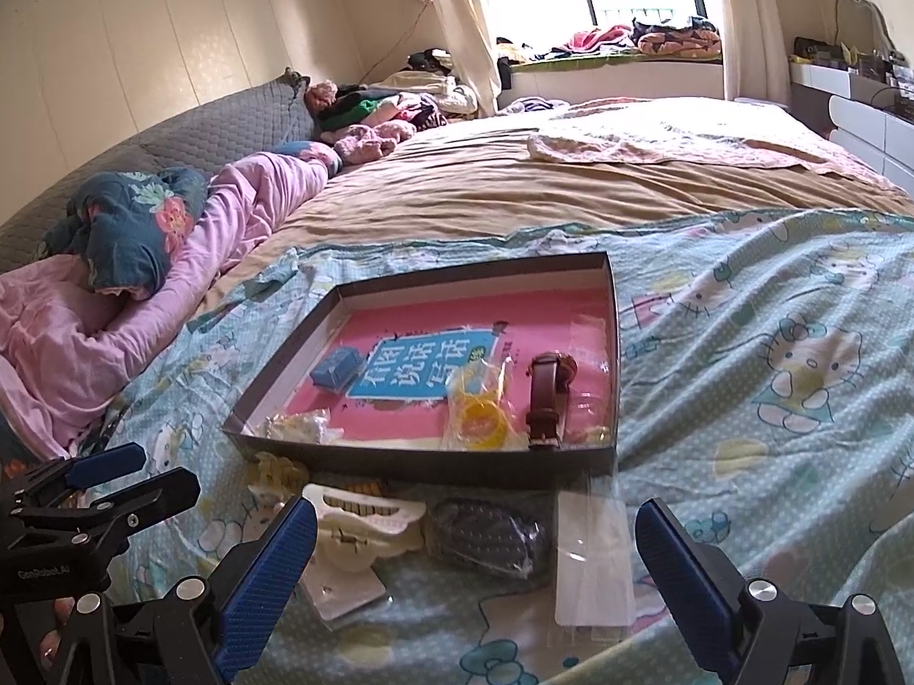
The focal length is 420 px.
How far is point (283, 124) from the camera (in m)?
1.59
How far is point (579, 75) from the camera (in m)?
2.06
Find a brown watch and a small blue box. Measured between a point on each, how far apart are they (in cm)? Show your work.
Brown watch: at (552, 371), depth ≈ 24.4 cm
Small blue box: at (343, 365), depth ≈ 34.5 cm
Difference across the image ≈ 16.1 cm
Depth difference = 34.5 - 24.4 = 10.1 cm
Distance = √(difference across the image² + depth difference²) = √(16.1² + 10.1²) = 19.0 cm
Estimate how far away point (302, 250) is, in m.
0.75
